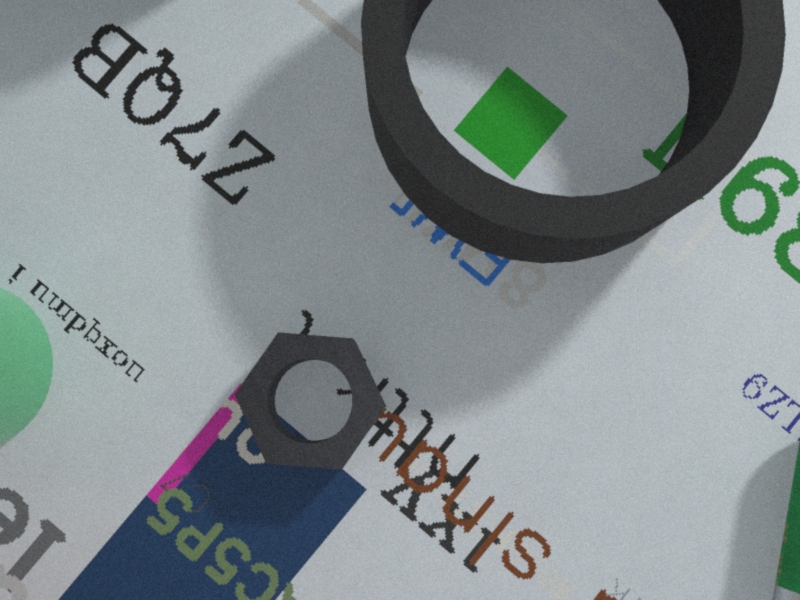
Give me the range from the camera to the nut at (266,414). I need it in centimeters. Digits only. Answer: 27.7
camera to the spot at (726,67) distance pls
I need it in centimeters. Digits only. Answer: 26.4
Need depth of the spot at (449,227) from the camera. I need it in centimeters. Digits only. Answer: 28.7
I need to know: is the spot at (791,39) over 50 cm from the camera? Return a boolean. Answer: False
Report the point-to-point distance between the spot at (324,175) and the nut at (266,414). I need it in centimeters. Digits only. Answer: 6.6
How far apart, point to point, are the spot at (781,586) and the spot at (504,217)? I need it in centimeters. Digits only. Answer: 11.3
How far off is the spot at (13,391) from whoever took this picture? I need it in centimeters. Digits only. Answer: 26.7
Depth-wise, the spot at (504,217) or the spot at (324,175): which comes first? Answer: spot at (504,217)
